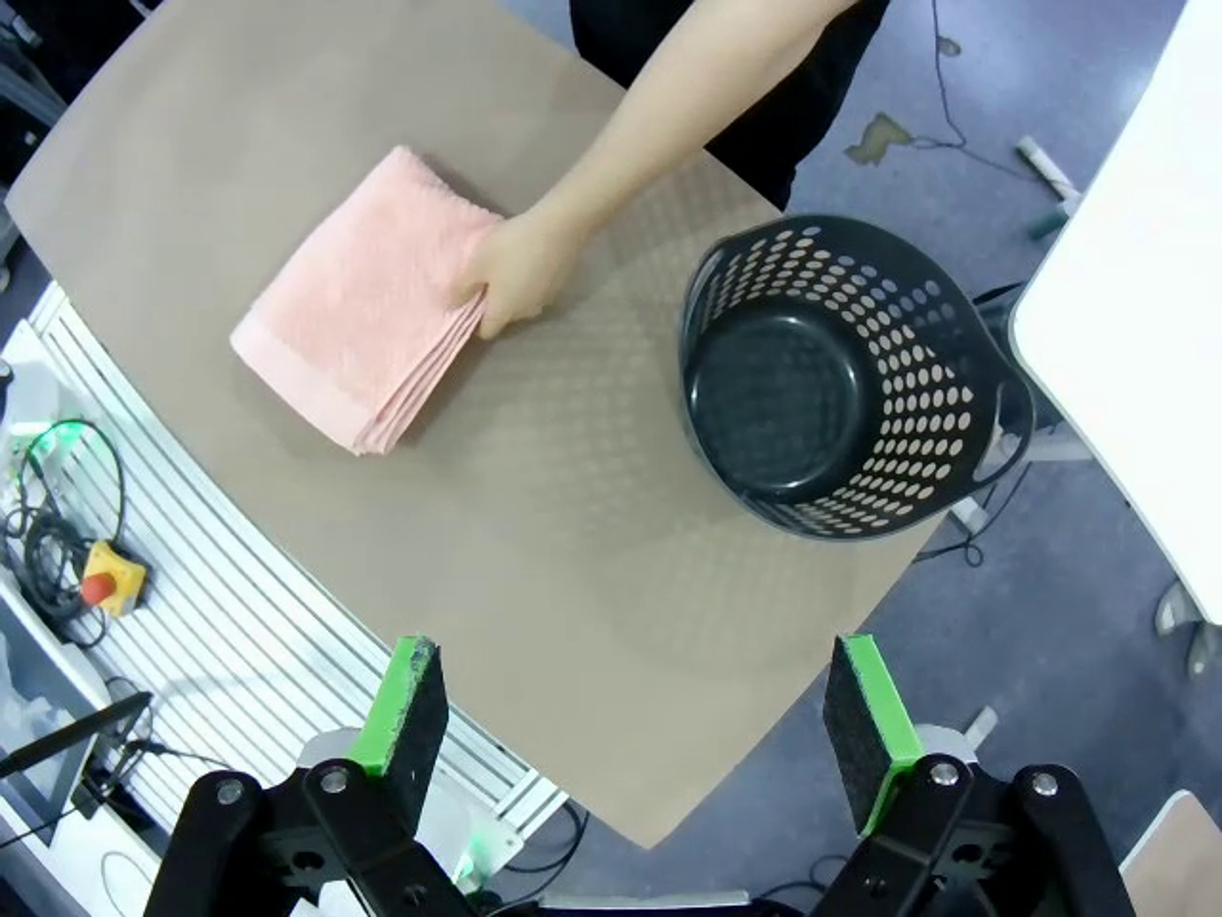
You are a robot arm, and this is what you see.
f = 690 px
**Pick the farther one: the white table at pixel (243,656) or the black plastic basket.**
the white table

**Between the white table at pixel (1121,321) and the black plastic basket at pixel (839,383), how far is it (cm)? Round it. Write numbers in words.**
forty-two centimetres

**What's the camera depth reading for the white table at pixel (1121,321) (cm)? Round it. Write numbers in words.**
sixty-eight centimetres

